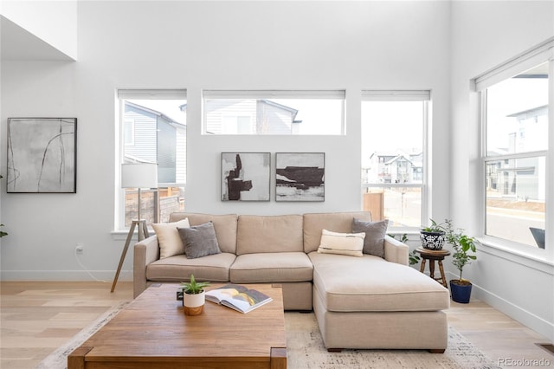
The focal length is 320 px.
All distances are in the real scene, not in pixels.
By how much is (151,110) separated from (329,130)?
2.29 meters

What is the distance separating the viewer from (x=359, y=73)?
13.1ft

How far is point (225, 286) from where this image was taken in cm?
243

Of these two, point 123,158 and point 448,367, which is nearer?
point 448,367

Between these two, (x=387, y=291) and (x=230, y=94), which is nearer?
(x=387, y=291)

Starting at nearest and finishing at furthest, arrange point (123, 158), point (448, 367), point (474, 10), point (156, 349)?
point (156, 349) → point (448, 367) → point (474, 10) → point (123, 158)

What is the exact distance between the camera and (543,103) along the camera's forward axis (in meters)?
2.72

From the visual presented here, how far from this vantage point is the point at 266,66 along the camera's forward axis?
3990 mm

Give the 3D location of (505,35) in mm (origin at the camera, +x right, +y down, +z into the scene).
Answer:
(2122, -1389, 3014)

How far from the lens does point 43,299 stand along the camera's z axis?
331cm

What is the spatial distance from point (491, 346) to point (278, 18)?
155 inches

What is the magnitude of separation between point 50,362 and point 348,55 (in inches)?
161

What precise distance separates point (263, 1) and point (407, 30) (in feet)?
5.92

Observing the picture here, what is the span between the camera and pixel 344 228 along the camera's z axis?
360 cm

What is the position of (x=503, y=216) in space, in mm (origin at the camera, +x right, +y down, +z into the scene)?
(2238, 312, 3203)

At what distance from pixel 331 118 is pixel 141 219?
8.63 ft

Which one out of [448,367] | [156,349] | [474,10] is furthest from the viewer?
[474,10]

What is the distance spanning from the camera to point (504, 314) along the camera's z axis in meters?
2.99

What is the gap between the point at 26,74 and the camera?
3.96 metres

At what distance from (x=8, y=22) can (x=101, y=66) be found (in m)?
1.03

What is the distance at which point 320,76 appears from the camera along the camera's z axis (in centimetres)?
400

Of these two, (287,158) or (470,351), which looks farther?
(287,158)

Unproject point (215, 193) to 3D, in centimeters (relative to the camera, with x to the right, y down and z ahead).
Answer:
(-75, 11, 400)
